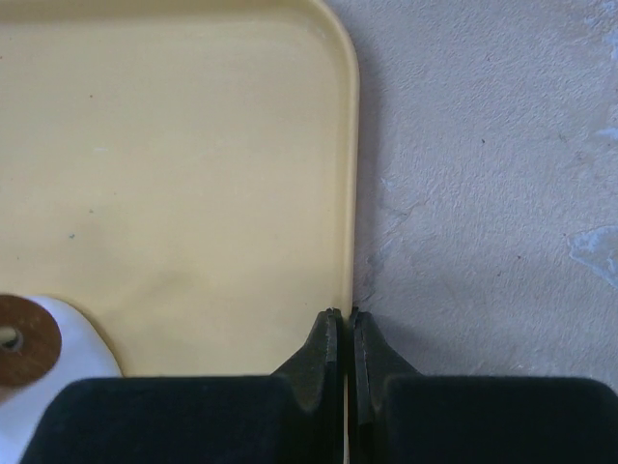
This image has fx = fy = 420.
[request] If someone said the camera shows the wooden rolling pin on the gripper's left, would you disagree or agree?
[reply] Agree.
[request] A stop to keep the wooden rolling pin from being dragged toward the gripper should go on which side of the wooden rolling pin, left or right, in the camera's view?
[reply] Right.
